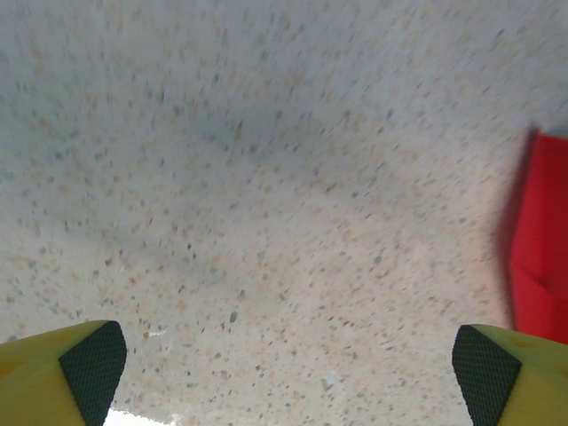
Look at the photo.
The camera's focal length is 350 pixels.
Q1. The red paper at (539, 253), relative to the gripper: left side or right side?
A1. right

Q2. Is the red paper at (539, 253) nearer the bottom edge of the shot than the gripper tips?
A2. no

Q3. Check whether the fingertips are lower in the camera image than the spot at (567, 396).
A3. no

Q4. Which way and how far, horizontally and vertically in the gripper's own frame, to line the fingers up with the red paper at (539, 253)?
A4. right: 6.5 inches and down: 2.1 inches

